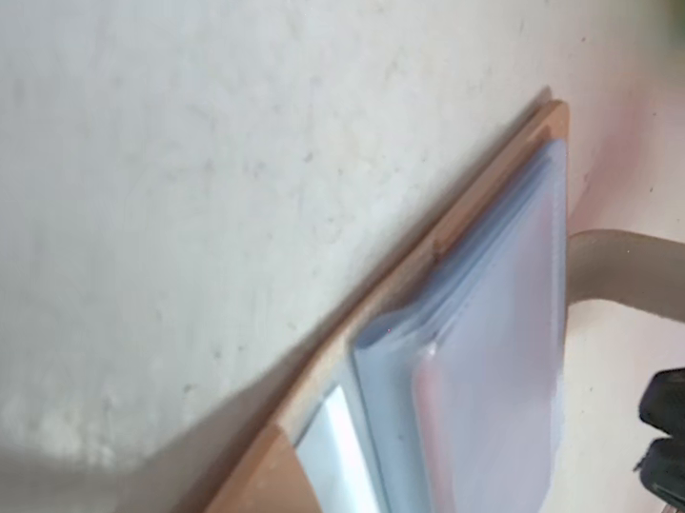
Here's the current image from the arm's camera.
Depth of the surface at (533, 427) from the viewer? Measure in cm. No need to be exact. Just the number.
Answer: 15
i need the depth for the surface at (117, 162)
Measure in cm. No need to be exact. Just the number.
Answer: 6
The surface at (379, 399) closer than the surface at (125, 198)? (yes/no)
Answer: no
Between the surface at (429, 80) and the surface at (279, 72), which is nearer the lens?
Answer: surface at (279, 72)
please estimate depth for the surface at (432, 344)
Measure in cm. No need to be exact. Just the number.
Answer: 10
